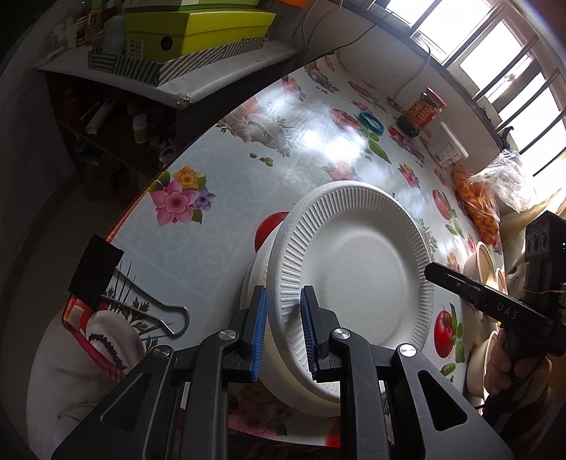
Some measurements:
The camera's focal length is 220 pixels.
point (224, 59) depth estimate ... 288 mm
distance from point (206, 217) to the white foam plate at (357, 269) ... 123 mm
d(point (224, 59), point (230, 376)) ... 444 mm
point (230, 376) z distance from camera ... 65 mm
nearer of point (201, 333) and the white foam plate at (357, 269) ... point (201, 333)
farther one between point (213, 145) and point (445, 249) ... point (445, 249)
